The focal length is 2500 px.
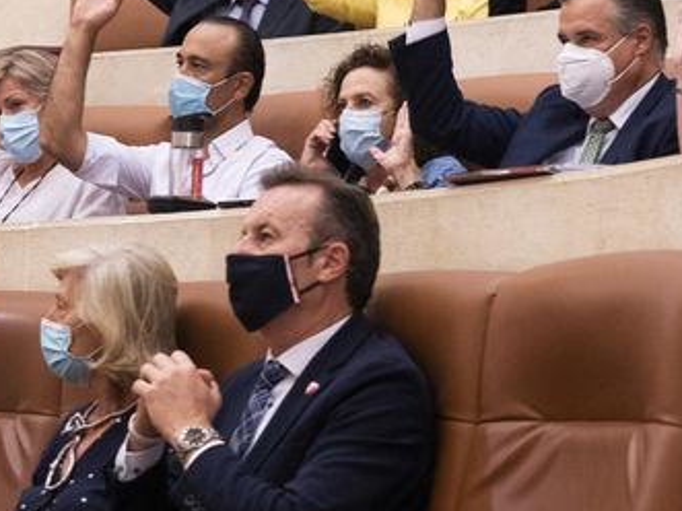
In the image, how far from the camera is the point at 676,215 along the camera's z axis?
3.11 m

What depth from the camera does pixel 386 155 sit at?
437cm

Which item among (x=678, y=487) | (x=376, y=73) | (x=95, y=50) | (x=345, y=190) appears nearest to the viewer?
(x=678, y=487)

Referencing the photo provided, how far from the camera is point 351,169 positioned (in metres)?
4.64

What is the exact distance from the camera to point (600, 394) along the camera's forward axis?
297cm

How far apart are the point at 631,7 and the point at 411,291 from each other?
0.92m

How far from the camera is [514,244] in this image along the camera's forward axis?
3.45 meters

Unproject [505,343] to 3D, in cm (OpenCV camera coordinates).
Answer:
(21, 11, 314)

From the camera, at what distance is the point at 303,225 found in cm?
340

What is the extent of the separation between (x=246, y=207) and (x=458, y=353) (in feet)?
3.02

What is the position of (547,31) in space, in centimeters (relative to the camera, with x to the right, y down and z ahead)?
(43, -46, 522)

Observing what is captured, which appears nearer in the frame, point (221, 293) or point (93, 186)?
point (221, 293)

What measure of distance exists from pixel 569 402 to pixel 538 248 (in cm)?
42

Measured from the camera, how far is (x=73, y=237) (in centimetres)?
426

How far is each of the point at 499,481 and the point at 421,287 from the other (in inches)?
14.5

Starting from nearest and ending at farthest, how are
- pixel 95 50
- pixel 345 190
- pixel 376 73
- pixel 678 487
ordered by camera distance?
pixel 678 487 < pixel 345 190 < pixel 376 73 < pixel 95 50

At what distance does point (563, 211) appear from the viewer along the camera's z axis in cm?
335

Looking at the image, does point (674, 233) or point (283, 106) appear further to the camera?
point (283, 106)

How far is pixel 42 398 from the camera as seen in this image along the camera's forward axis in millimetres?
3965

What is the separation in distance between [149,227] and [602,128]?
2.50ft

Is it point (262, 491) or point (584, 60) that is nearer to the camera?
point (262, 491)

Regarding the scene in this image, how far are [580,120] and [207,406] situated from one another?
1257mm

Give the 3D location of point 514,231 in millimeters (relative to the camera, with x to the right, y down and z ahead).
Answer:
(237, -33, 3445)
